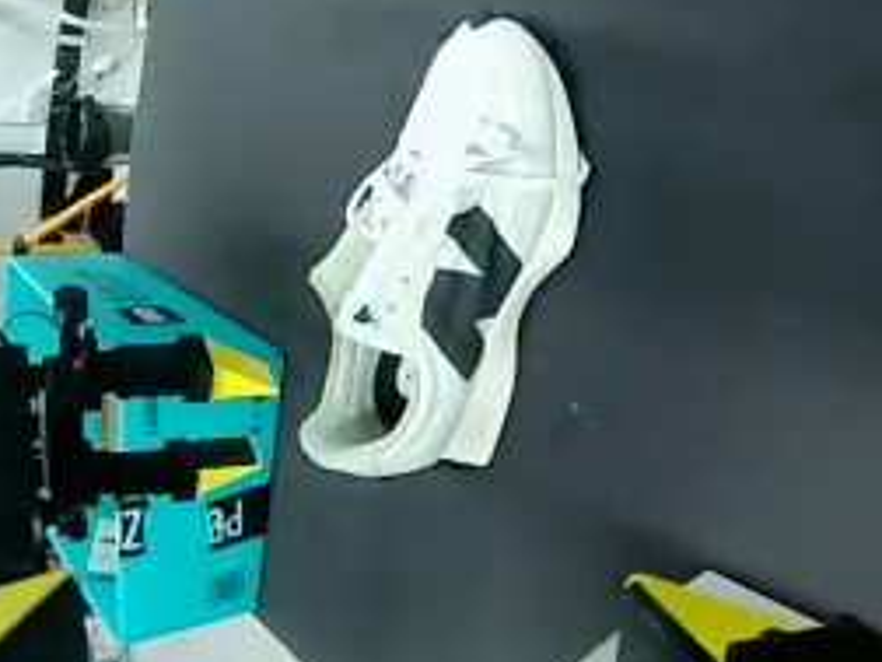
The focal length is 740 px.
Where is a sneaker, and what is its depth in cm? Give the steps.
Pixel: (470, 215)
Opposite edges: (360, 474), (528, 35)
Span in pixels = sqrt((528 - 360)**2 + (474 - 35)**2) = 470 px
Actual span ~ 27.5 cm
Depth = focal length * actual span / span in pixels = 740 * 27.5 / 470 = 43.3 cm
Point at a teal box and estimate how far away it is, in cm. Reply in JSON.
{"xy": [166, 565], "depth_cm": 63.4}
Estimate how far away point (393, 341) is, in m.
0.41
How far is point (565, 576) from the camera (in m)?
0.44
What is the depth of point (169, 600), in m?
0.65
